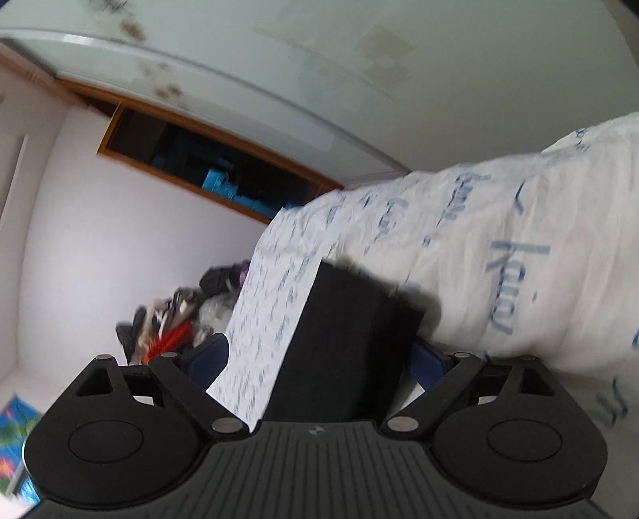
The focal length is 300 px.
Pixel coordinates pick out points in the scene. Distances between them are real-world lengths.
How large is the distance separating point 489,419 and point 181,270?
2777mm

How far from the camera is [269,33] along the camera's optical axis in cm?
41.3

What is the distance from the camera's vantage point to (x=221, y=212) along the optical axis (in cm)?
254.4

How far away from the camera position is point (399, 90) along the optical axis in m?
0.458

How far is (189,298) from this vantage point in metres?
2.366

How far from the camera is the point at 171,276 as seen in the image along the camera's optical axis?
2.511 metres

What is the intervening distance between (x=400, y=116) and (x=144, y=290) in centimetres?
266.9

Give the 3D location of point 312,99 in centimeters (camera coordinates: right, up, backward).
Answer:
(-1.2, 42.2, -64.6)

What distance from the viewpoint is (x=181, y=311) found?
222.5 cm

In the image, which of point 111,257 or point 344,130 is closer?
point 344,130

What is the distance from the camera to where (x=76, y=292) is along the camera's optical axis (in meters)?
2.294

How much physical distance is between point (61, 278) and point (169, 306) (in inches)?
55.62

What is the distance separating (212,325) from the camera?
2167 millimetres

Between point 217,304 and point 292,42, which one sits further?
point 217,304

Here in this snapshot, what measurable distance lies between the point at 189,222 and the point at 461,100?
2.509 m

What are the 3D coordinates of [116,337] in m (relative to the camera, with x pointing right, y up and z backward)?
(-2.008, -0.653, -2.467)

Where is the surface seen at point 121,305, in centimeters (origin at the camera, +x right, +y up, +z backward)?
(-189.0, -32.4, -243.4)

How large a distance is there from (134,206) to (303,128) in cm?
219.4

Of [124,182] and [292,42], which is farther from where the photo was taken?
[124,182]

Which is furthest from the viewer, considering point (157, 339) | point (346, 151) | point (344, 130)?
point (157, 339)

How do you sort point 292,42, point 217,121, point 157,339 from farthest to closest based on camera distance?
point 157,339 > point 217,121 > point 292,42

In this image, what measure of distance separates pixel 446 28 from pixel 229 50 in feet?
1.574

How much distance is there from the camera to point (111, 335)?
2.448 metres
